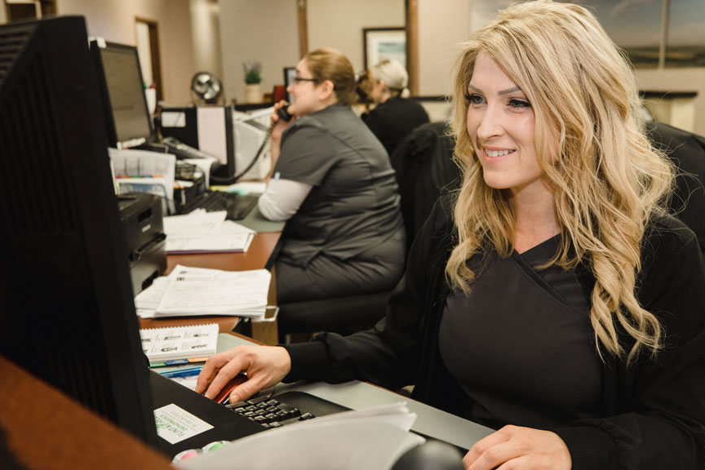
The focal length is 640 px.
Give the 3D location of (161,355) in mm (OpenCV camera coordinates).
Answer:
(-372, 235, 1266)

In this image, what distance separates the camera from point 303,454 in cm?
44

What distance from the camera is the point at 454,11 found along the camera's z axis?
20.6 ft

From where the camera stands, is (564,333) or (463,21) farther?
(463,21)

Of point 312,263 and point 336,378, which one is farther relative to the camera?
point 312,263

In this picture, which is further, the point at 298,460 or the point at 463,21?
the point at 463,21

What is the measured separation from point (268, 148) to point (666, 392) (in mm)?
3358

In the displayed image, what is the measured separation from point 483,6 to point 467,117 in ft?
17.9

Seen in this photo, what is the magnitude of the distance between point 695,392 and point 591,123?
1.55ft

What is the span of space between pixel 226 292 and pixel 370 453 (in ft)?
4.13

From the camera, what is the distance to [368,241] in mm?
2652

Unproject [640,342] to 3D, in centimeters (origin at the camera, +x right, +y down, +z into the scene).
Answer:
(47, 17, 104)

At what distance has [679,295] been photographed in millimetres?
1049

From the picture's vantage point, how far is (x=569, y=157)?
3.71 ft

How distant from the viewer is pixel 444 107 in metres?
4.98

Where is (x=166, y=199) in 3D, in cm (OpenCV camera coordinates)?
(-75, -14, 261)

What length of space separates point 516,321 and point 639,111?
1.54ft

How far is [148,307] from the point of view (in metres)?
1.60

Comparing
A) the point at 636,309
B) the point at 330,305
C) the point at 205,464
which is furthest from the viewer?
the point at 330,305

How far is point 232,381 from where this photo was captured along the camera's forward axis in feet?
3.61

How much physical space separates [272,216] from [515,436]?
6.35 ft

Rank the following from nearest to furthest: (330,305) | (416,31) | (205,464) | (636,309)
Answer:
1. (205,464)
2. (636,309)
3. (330,305)
4. (416,31)

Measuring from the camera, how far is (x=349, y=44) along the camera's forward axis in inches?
358
